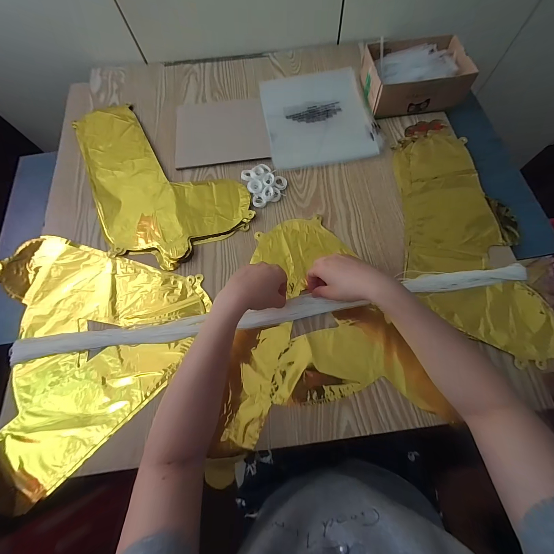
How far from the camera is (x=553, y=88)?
901 millimetres

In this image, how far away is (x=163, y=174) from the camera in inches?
20.02

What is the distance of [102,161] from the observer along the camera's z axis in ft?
1.711

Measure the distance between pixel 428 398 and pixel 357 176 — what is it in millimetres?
382

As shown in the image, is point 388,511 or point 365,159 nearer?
point 388,511

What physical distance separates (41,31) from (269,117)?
3.291ft

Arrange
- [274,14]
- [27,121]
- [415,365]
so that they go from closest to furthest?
[415,365] < [274,14] < [27,121]

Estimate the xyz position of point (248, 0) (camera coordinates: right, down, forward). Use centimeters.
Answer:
(-5.9, -59.5, 53.9)

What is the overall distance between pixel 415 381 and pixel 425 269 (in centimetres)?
17.0

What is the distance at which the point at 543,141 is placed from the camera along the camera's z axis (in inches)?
39.49

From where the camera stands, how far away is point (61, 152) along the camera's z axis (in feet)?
1.780

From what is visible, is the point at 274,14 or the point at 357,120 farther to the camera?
the point at 274,14

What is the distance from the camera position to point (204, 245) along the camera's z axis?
46.0 centimetres

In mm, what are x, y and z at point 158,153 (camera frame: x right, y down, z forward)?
(-238, -252, 529)

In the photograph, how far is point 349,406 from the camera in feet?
1.206

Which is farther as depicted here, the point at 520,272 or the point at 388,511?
the point at 520,272

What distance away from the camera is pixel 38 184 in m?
0.565

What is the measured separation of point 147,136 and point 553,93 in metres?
1.405

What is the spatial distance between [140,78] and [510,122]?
1.395 m

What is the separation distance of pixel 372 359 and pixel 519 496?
183 mm

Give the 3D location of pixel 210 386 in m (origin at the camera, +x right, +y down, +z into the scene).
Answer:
(-0.077, 0.127, 0.316)

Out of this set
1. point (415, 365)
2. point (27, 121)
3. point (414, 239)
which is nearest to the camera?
point (415, 365)

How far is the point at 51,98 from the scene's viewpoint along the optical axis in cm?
94.5
